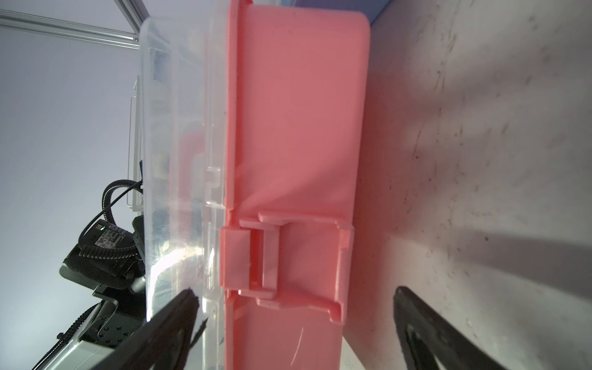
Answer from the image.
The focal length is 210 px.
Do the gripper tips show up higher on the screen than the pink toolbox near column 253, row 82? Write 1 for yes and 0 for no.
0

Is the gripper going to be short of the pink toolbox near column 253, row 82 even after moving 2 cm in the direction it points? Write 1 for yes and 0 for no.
1

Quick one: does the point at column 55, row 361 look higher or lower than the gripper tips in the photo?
lower

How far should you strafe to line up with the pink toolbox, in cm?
1.8 left

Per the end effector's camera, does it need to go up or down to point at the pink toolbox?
up

